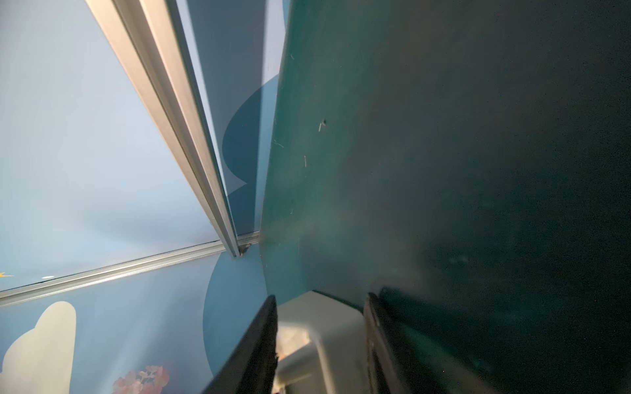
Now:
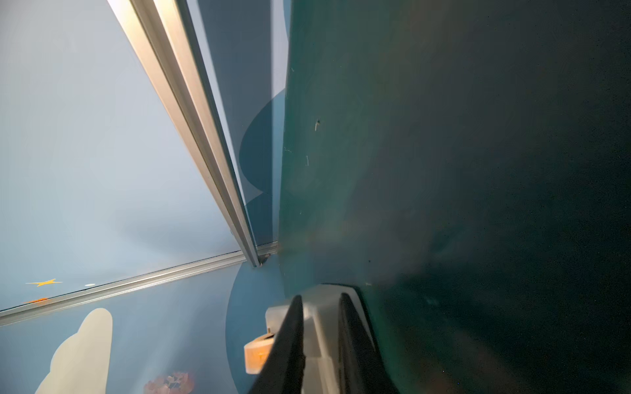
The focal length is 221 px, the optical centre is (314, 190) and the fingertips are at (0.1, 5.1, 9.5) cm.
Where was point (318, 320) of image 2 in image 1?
[323, 349]
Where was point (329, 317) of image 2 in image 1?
[337, 348]
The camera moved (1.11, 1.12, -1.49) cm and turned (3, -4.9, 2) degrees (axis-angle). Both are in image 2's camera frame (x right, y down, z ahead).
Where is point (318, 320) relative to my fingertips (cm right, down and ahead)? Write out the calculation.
Match in image 1: (323, 349)
Lens distortion: small
With the camera's turn undone = (323, 349) rotated by (-3, 4.9, -2) degrees = (349, 368)
Parallax in y = 368 − 320 = 48 px
Pixels from centre = 368 − 190 = 178 px
Depth = (focal length × move down − pixels from centre × move ahead) ÷ parallax = (221 × 1.12 − 178 × (-1.49)) ÷ 48 = (247.52 − (-265.22)) ÷ 48 = 512.74 ÷ 48 = 10.7 cm
Right of the camera ≈ 0.2 cm
Down from the camera ≈ 5.9 cm
From the fingertips = (right, down, depth) − fingertips = (0.2, 5.9, 10.7) − (0.1, 5.1, 9.5) = (0.1, 0.8, 1.2) cm
Would closing now pinch that exact spot? maybe
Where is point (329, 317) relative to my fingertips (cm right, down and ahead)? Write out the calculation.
Match in image 1: (337, 348)
Lens distortion: small
With the camera's turn undone = (337, 348) rotated by (-3, 4.9, -2) degrees = (364, 367)
Parallax in y = 367 − 317 = 50 px
Pixels from centre = 367 − 190 = 177 px
Depth = (focal length × move down − pixels from centre × move ahead) ÷ parallax = (221 × 1.12 − 177 × (-1.49)) ÷ 50 = (247.52 − (-263.73)) ÷ 50 = 511.25 ÷ 50 = 10.2 cm
Right of the camera ≈ 0.7 cm
Down from the camera ≈ 5.5 cm
From the fingertips = (right, down, depth) − fingertips = (0.7, 5.5, 10.2) − (0.1, 5.1, 9.5) = (0.6, 0.4, 0.7) cm
Would closing now pinch that exact spot? yes
